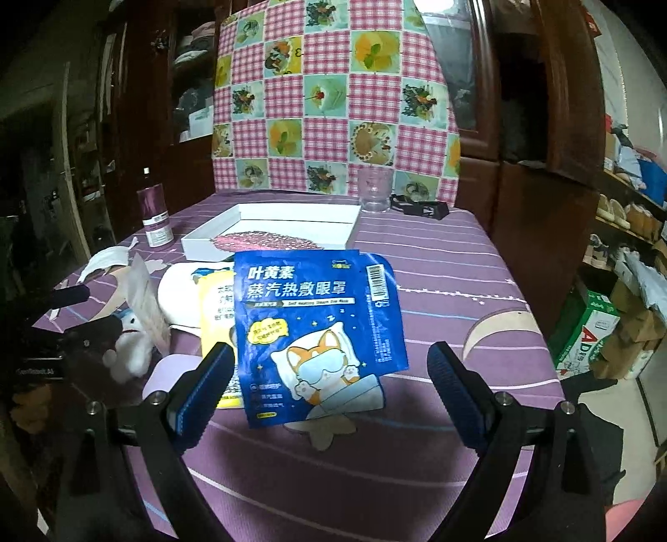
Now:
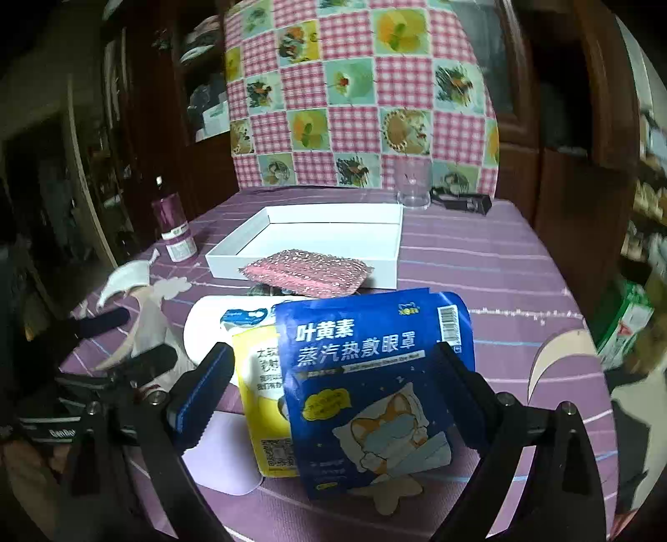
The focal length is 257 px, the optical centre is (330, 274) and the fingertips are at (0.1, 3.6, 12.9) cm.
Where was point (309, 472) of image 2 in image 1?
[251, 397]
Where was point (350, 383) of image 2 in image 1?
[288, 316]
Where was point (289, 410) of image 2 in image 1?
[238, 335]
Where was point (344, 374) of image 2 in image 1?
[284, 308]
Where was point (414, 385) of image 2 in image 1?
[344, 325]
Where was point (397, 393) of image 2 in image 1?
[328, 330]
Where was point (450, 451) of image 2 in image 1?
[381, 395]
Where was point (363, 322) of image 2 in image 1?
[302, 269]
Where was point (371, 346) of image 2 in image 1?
[307, 288]
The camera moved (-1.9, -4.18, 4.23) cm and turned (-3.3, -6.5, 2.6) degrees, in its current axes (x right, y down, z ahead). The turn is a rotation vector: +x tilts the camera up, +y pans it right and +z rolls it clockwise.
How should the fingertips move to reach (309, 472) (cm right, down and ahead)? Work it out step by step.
Same point in image 1: (251, 397)
Lens distortion: too large to triangulate
Depth by eye: about 11.6 cm
Right of the camera: about -1.2 cm
Down from the camera: about 11.5 cm
Offset = (right, down, depth) - fingertips = (-1.2, 11.5, 11.6) - (0.1, 3.6, 12.9) = (-1.3, 7.9, -1.3) cm
Would the fingertips close on that exact spot? no
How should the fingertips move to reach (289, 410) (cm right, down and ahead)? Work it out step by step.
Same point in image 1: (238, 335)
Lens distortion: too large to triangulate
Depth by eye: about 12.6 cm
Right of the camera: about -2.2 cm
Down from the camera: about 7.4 cm
Offset = (right, down, depth) - fingertips = (-2.2, 7.4, 12.6) - (0.1, 3.6, 12.9) = (-2.3, 3.8, -0.3) cm
Would the fingertips close on that exact spot? no
